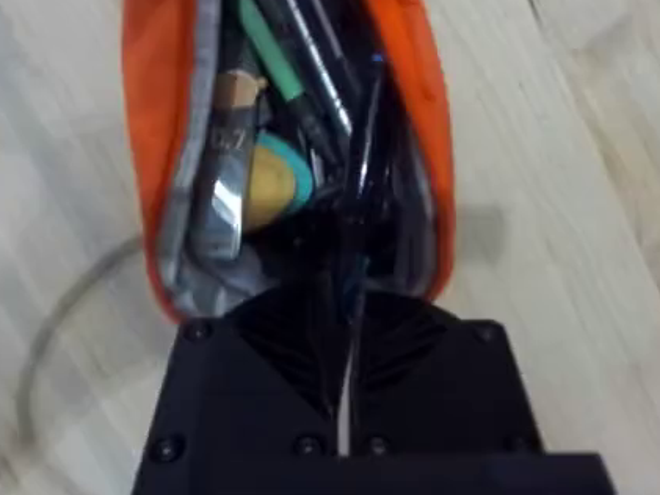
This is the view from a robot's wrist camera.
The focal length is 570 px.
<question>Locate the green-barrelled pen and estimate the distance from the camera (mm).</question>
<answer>x=273, y=55, 243 millimeters</answer>
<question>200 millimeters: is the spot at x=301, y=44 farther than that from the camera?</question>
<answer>Yes.</answer>
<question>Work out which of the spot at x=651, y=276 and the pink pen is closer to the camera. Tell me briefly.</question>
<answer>This photo doesn't show any pink pen.</answer>
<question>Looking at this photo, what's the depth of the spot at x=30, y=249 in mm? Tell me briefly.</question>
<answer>Its depth is about 273 millimeters.</answer>
